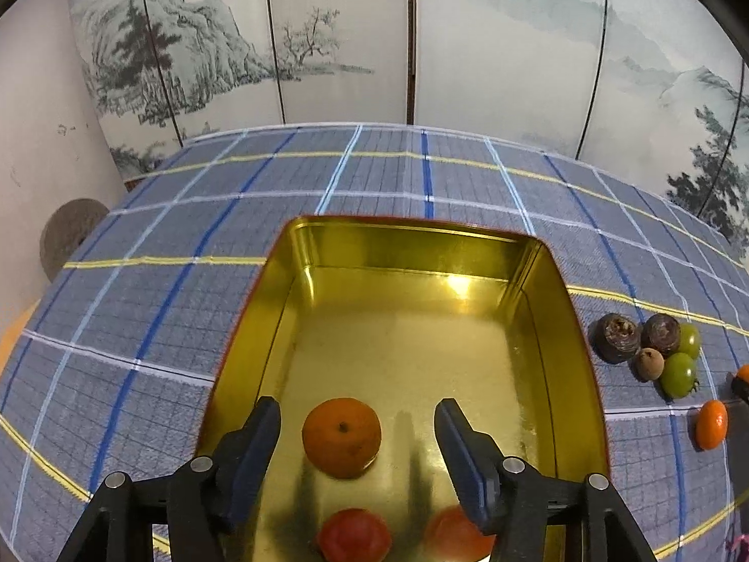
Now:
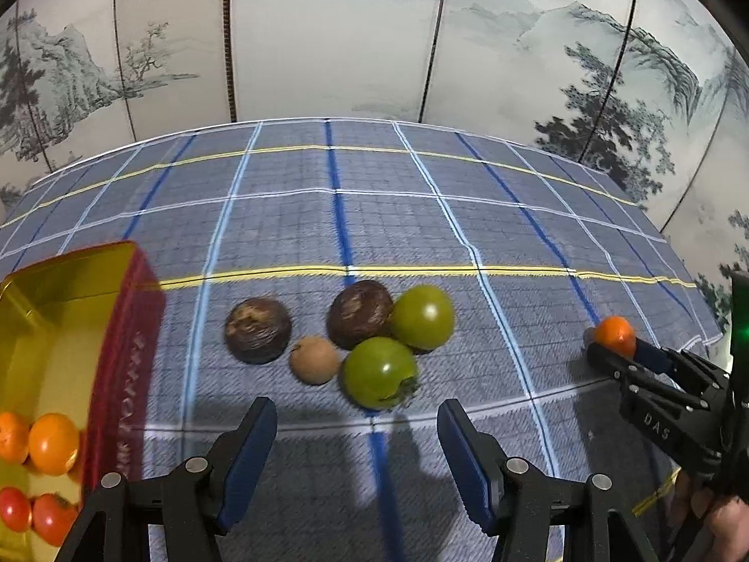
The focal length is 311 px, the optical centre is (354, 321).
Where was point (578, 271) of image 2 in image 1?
[725, 323]
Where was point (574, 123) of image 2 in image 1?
[697, 180]
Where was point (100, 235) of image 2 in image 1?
[382, 207]
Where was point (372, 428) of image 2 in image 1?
[670, 413]
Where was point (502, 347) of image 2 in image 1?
[704, 370]
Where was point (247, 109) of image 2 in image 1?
[424, 115]
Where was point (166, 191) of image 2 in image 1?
[444, 184]
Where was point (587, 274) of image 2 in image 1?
[729, 326]
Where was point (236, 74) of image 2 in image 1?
[416, 79]
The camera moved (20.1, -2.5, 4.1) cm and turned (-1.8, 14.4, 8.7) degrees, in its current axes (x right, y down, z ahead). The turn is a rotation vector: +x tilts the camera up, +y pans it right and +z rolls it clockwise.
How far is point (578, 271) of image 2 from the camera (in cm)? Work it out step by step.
In image 1: (725, 323)
Lens distortion: too large to triangulate
Depth ≈ 24.7 cm
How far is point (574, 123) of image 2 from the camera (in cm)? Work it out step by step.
In image 1: (697, 180)
Lens distortion: too large to triangulate
Depth ≈ 56.4 cm
